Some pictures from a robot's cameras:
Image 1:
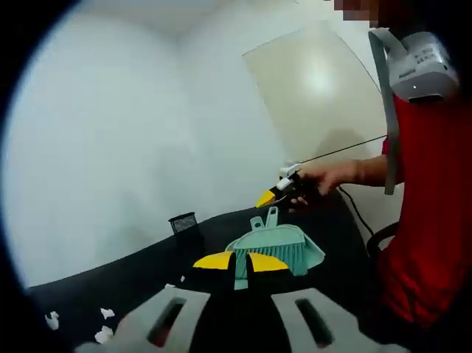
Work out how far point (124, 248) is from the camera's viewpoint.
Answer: 17.2 in
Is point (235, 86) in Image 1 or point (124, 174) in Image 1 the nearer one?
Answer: point (124, 174) in Image 1
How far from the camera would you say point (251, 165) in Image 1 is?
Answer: 31.6 in
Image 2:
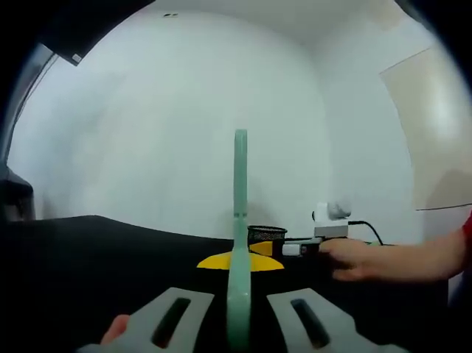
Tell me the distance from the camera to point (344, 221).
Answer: 9.1 in
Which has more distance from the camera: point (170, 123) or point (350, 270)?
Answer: point (170, 123)
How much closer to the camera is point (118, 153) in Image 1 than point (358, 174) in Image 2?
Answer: 5.9 in
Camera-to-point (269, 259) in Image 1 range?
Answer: 3.5 in
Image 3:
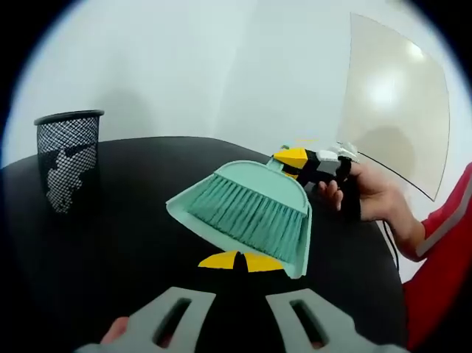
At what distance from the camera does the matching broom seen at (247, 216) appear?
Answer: 5.2 in
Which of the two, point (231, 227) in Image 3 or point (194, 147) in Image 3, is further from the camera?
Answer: point (194, 147) in Image 3
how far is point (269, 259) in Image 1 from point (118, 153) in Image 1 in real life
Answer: 28.0 in
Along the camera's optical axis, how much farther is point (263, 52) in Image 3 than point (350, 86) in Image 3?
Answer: 4.9 in
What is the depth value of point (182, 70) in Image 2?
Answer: 23.6 in
